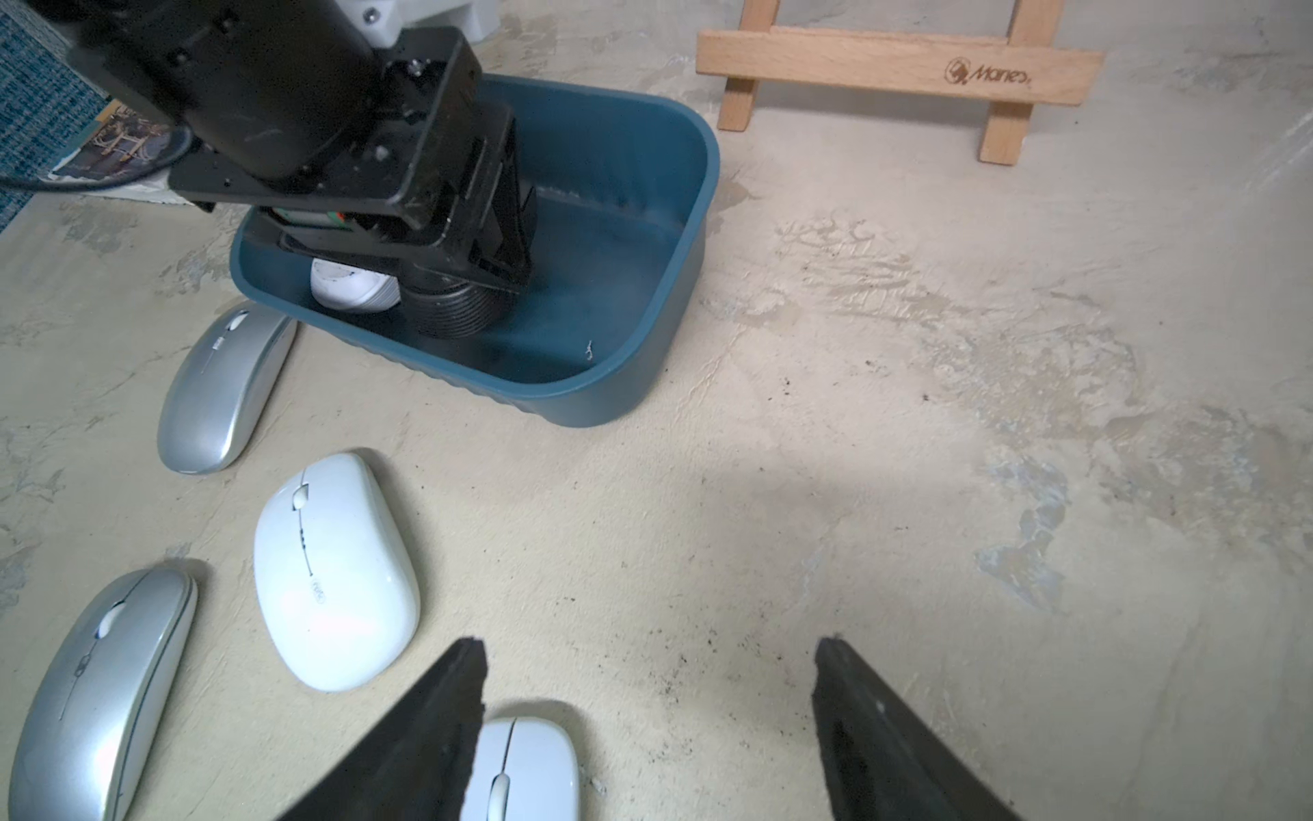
> I'd like the real length of the white mouse at 334,574, please. Tell me briefly.
10.6 cm end to end.
> The white mouse at 334,574 and the wooden easel at 1014,72: distance? Tell me briefly.
About 38.4 cm.
> I need to know which is nearer the camera, the white mouse at 334,574 or the dark teal storage box at 617,152. Tell me briefly.
It's the white mouse.
> How far is the wooden easel at 1014,72 from where the picture was taken? Tell me briefly.
I'd say 22.1 cm.
